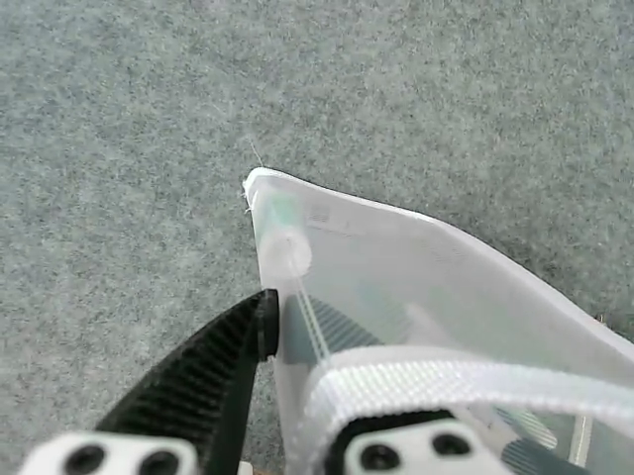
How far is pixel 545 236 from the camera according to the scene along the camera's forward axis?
12.16 inches

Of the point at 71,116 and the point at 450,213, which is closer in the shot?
the point at 71,116

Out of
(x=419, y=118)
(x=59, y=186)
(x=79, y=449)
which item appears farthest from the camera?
(x=419, y=118)

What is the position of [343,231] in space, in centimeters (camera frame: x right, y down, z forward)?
(2.3, -0.1, 27.5)

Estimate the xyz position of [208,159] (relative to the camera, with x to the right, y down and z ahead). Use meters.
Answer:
(-0.060, -0.045, 0.277)

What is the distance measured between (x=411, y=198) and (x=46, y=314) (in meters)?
0.233

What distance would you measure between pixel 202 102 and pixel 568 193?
25.2 cm

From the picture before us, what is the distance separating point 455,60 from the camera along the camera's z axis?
11.88 inches

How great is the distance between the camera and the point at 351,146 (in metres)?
0.290

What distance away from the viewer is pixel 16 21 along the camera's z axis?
263 mm

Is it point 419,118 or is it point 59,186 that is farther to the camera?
point 419,118

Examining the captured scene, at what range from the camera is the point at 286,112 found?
0.933 ft

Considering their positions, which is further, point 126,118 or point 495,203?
point 495,203

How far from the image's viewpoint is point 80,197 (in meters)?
0.266

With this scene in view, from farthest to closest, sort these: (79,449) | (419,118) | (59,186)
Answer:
(419,118) > (59,186) > (79,449)

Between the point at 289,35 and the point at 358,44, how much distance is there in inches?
1.75

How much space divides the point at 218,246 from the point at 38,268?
0.338 feet

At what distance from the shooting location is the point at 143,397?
0.292 feet

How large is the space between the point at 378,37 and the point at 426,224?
0.412 ft

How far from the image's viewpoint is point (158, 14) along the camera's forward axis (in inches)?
10.79

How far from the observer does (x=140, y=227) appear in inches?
10.65

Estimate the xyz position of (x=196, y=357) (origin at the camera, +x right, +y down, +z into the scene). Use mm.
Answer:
(-25, 28, 102)

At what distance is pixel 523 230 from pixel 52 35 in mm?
320
